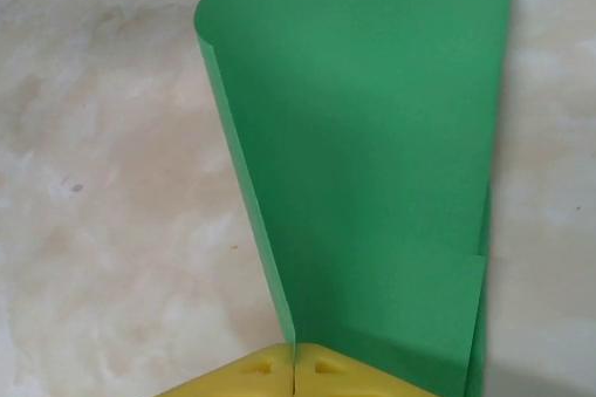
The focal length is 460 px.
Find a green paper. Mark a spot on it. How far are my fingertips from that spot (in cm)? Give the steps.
Where the fingertips would meet: pixel (297, 367), depth ≈ 9.3 cm
Green paper: pixel (355, 76), depth ≈ 13.6 cm
Ahead = object depth − fingertip depth = 13.6 − 9.3 = 4.3 cm
Right of the fingertips ≈ 1.7 cm
Down from the fingertips ≈ -7.0 cm
Distance = √(ahead² + right² + down²) = √(4.3² + 1.7² + (-7.0)²) = 8.4 cm
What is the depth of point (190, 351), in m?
0.116
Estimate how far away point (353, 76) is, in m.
0.136
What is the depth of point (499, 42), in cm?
12.4
